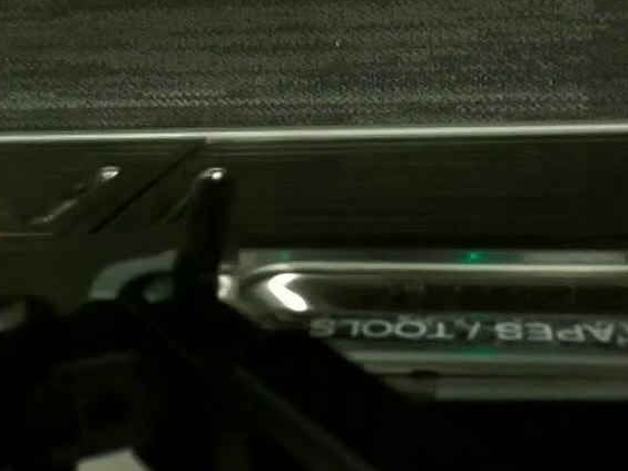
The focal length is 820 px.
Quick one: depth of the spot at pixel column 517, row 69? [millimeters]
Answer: Seen from the camera, the spot at pixel column 517, row 69 lies at a depth of 1066 mm.
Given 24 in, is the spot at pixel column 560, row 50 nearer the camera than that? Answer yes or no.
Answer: No.
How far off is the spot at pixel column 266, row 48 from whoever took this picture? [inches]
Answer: Measured from the camera, the spot at pixel column 266, row 48 is 42.9 in away.
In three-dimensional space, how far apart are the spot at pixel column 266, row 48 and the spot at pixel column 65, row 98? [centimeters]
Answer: A string stretched from the spot at pixel column 266, row 48 to the spot at pixel column 65, row 98 would measure 30.1 cm.
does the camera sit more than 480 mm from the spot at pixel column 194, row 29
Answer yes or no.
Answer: Yes.
